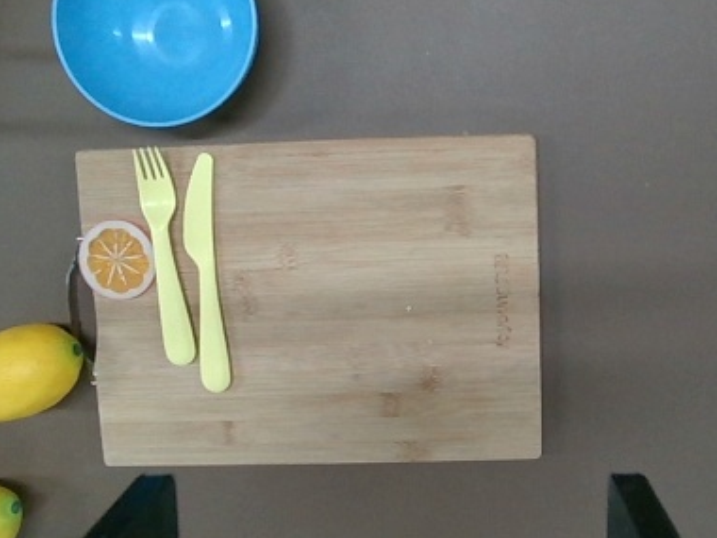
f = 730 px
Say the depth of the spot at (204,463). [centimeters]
58.0 centimeters
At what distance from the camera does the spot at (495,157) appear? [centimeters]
50.3 centimeters
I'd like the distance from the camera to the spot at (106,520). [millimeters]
138 millimeters
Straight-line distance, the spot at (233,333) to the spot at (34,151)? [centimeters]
19.8 centimeters
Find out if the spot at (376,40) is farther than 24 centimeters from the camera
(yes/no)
yes
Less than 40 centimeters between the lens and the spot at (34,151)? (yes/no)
no
